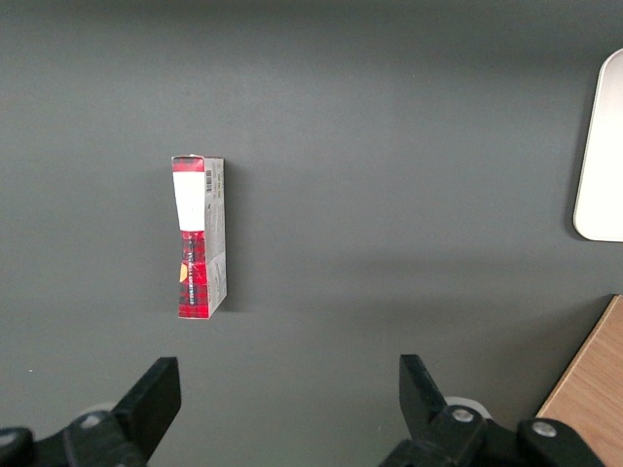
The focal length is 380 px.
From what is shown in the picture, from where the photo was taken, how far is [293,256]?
561 millimetres

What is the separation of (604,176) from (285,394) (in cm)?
57.1

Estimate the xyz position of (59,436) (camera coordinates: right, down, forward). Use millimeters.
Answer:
(-65, 50, 95)

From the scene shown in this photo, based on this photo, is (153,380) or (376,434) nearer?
(153,380)

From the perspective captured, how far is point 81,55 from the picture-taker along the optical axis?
19.84 inches

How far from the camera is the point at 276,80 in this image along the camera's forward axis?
1.674 feet

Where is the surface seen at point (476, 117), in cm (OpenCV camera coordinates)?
(22.3, -16.7, 51.7)

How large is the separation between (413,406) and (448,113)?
1.584 feet

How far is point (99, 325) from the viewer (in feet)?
1.904

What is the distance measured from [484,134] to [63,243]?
2.056ft

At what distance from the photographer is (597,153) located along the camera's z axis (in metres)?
0.522

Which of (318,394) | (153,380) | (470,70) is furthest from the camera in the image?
(318,394)

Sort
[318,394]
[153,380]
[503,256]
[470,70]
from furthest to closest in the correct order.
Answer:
[318,394] > [503,256] > [470,70] > [153,380]

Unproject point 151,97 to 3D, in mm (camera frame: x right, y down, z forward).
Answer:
(-223, -193, 514)

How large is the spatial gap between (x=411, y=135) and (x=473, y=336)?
319 mm

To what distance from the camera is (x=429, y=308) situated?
57.4 cm

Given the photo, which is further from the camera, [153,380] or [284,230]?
[284,230]

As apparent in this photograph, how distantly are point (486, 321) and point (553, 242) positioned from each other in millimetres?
152

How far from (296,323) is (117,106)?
401mm

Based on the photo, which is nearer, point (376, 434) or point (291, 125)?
point (291, 125)

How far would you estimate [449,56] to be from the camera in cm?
50.2

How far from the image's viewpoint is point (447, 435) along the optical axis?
3.49 inches

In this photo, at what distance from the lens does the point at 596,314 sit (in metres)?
0.570
